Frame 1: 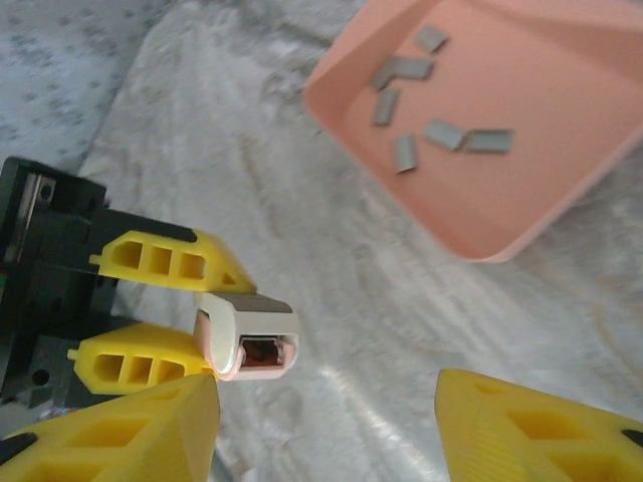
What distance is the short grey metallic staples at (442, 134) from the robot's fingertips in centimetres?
19.9 centimeters
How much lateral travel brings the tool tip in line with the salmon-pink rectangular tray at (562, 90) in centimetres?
13.2 centimeters right
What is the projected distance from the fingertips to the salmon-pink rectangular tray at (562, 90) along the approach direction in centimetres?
16.0 centimeters
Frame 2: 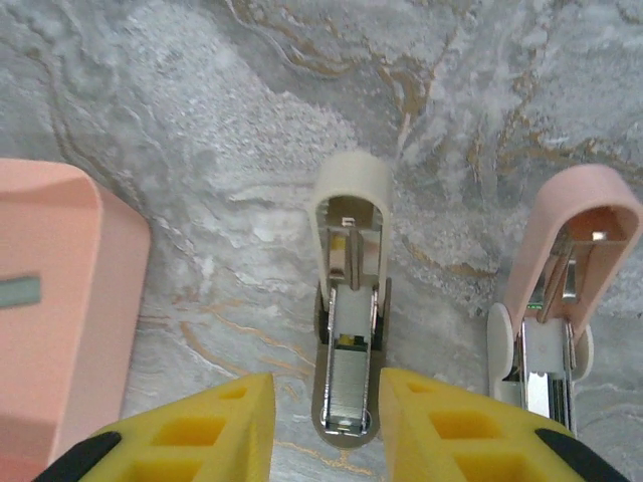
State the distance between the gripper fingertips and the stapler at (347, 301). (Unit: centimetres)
5.2 centimeters
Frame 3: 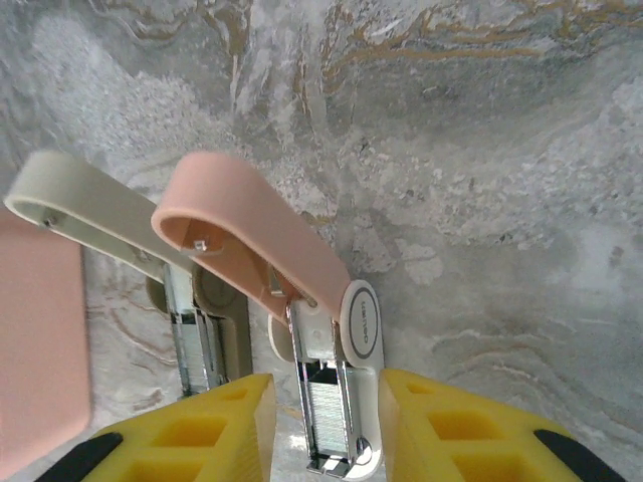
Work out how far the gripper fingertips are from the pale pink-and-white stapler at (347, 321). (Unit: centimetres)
2.0 centimeters
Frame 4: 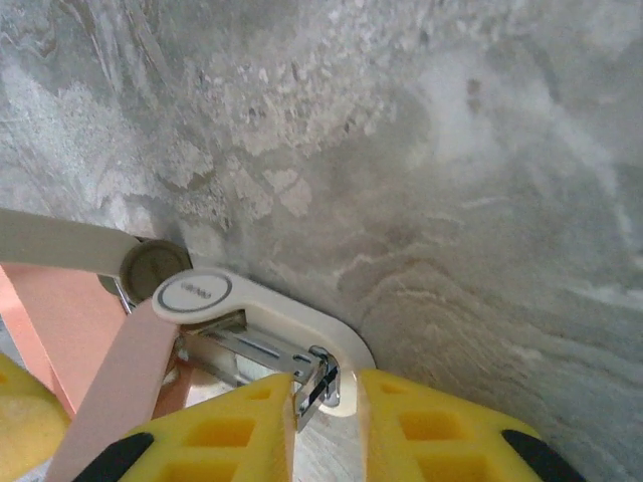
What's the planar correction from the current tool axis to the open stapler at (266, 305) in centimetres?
1.6 centimeters left / 1.1 centimeters up
